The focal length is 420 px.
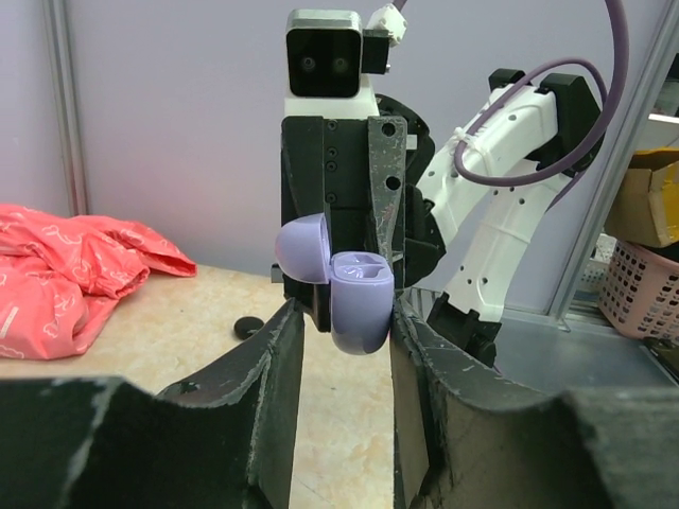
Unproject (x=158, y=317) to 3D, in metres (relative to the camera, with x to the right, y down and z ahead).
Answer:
(-0.299, 0.100, 0.662)

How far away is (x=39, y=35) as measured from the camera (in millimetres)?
728

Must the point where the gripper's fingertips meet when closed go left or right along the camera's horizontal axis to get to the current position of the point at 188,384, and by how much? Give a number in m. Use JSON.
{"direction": "left", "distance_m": 0.029}

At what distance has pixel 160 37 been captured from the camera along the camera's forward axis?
2.414 feet

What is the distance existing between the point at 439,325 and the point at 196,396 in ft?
1.59

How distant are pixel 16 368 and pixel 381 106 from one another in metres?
0.55

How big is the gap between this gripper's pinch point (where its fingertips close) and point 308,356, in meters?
0.50

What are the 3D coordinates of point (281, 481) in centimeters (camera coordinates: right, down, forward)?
(-1.4, 5.1, 9.2)

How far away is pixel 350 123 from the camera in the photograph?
0.23 meters

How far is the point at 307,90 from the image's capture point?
0.775 ft

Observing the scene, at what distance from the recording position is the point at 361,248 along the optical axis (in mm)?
235

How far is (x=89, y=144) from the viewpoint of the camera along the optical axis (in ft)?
2.73

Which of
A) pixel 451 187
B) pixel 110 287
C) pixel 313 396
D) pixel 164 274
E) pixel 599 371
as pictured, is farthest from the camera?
pixel 164 274

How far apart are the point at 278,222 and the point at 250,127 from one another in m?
0.19

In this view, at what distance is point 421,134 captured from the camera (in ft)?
1.05

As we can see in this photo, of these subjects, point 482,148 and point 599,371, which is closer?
point 482,148

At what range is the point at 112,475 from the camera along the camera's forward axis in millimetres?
34

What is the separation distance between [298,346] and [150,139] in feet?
2.70

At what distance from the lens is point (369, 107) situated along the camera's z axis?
236 millimetres

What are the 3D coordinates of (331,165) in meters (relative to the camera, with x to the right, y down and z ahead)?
(-0.008, -0.050, 0.233)

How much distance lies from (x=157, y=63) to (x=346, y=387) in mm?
663

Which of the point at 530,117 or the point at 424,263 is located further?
the point at 530,117

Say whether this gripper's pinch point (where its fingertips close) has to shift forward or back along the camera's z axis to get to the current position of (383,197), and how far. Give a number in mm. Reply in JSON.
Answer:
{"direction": "forward", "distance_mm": 53}

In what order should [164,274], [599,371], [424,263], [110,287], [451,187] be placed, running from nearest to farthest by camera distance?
1. [424,263]
2. [451,187]
3. [110,287]
4. [599,371]
5. [164,274]

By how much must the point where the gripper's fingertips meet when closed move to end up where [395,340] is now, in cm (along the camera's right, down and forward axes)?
(1.3, 0.5, -3.2)

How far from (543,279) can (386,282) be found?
31.55 inches

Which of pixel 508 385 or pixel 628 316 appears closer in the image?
pixel 508 385
